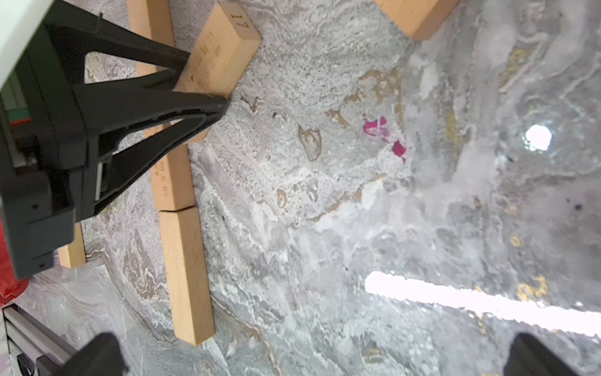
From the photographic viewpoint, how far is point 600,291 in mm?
117

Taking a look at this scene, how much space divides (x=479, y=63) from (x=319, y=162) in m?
0.078

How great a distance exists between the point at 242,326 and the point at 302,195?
0.093 metres

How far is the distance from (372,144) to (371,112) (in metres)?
0.012

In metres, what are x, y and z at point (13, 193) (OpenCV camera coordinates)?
(-0.087, 0.001, 0.124)

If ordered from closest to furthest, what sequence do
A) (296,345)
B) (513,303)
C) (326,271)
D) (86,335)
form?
(513,303) < (326,271) < (296,345) < (86,335)

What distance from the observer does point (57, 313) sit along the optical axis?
1.615ft

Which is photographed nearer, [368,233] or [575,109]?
[575,109]

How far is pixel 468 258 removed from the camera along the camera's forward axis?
0.141m

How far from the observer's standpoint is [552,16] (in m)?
0.108

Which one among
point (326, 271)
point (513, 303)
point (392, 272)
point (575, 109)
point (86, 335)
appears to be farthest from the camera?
point (86, 335)

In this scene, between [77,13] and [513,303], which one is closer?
[513,303]

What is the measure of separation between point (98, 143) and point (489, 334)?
0.499ft

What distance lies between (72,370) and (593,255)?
0.439 feet

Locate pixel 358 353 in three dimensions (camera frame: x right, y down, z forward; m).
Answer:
(0.026, 0.066, 0.185)

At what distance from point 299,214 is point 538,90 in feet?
0.369

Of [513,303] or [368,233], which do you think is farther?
[368,233]

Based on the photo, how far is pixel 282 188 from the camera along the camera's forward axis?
197 mm

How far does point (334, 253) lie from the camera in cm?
18.2

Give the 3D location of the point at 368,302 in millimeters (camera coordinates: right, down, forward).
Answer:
(29, 44, 175)

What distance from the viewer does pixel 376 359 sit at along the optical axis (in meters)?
0.178

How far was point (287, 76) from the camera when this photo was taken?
0.590 feet

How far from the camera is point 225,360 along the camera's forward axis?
0.852ft
